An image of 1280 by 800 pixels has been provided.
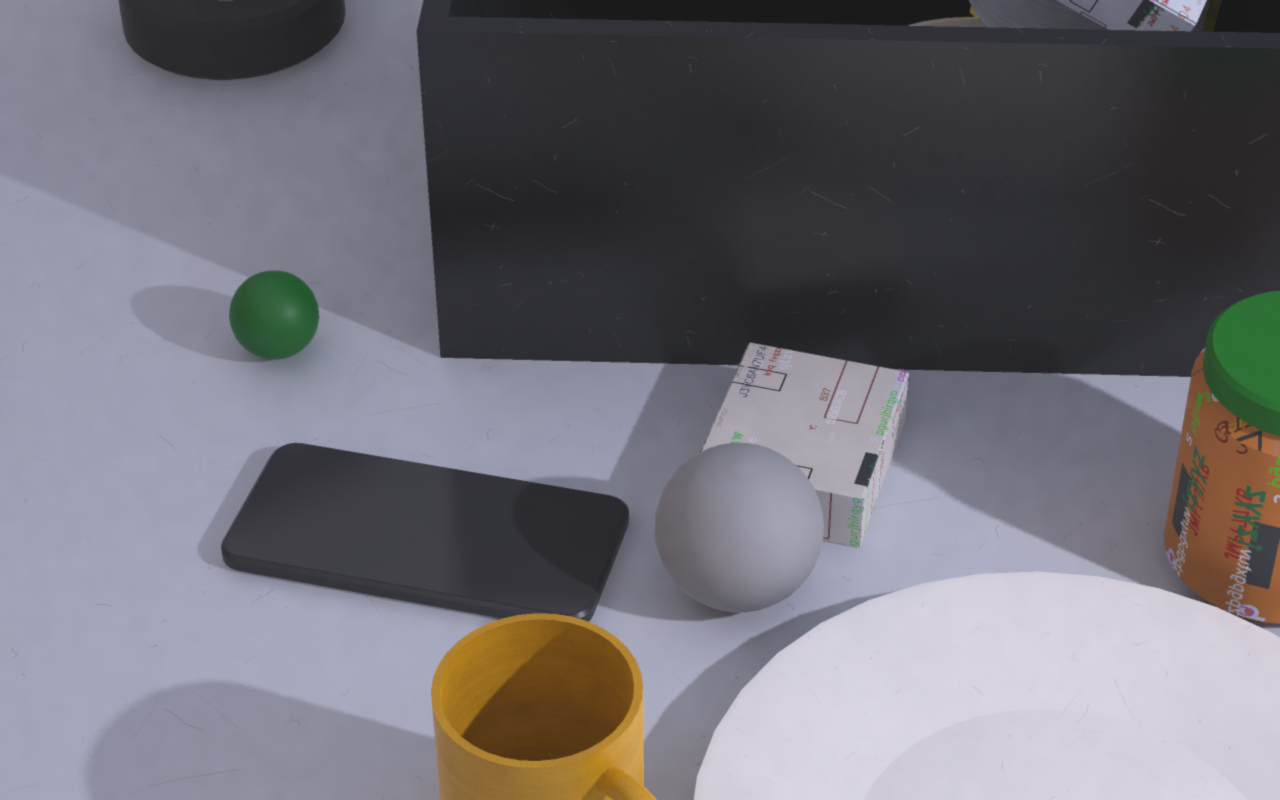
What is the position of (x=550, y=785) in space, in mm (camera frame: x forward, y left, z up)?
(833, 30, -128)

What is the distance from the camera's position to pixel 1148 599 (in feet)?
3.200

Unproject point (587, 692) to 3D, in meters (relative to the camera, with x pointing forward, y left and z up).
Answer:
(0.897, 0.019, -0.105)

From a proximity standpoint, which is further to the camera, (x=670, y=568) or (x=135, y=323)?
(x=135, y=323)

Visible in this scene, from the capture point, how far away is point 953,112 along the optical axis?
1.031 m

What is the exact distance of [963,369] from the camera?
1.117 metres

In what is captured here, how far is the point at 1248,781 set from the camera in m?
0.924

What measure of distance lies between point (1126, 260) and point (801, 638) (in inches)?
9.44

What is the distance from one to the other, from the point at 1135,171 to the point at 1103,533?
0.151 m

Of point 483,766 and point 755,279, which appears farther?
point 755,279

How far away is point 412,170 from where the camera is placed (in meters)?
1.241

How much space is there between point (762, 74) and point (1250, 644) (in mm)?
298

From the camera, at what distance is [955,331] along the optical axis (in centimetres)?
110.3

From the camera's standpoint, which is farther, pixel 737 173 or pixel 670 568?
pixel 737 173

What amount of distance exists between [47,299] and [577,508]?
29.3 centimetres

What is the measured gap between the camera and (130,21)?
1307 millimetres

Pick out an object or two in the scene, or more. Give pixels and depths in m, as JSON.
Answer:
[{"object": "ball", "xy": [739, 527], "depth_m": 0.957}]

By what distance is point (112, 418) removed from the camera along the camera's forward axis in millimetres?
1096
